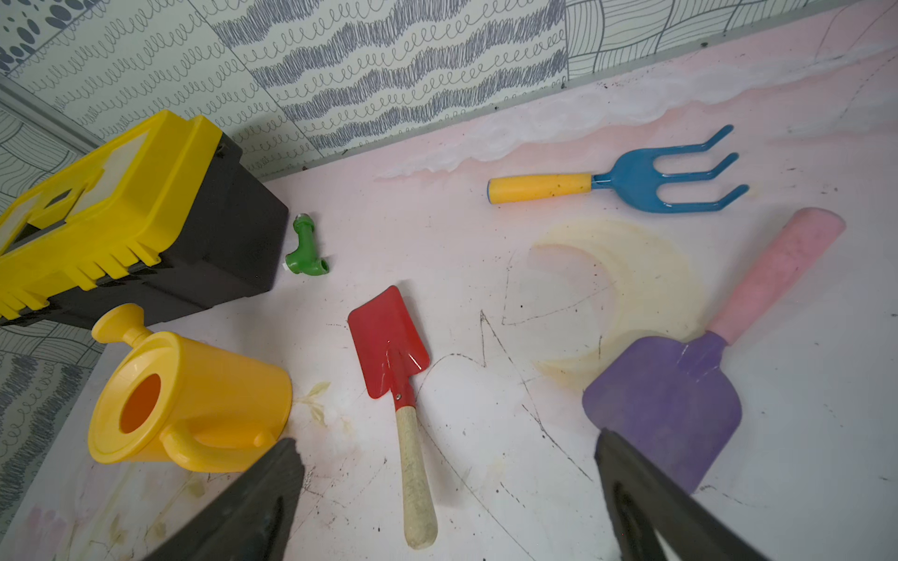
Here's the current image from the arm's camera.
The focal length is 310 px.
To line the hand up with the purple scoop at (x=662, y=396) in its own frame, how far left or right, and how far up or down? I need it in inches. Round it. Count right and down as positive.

(6, 3)

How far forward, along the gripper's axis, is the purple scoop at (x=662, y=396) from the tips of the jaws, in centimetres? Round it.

10

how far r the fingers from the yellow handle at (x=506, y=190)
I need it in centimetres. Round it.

28

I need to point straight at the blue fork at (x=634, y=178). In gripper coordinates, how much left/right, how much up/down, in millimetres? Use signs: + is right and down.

(175, -31)

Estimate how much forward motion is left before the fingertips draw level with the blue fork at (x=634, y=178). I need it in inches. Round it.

9

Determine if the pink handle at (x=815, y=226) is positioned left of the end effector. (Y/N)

N.

